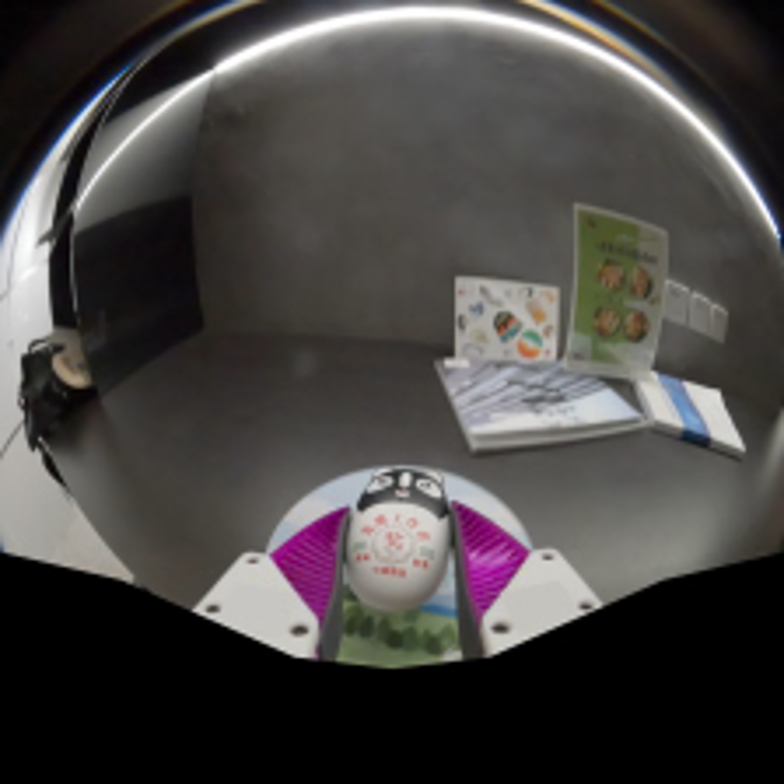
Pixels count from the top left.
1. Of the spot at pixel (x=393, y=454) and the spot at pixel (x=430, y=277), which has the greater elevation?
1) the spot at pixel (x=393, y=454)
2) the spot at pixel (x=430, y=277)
2
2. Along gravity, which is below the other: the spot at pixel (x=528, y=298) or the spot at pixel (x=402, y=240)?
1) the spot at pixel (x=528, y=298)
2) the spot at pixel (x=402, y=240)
1
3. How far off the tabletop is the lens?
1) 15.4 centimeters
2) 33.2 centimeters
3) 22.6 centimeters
3
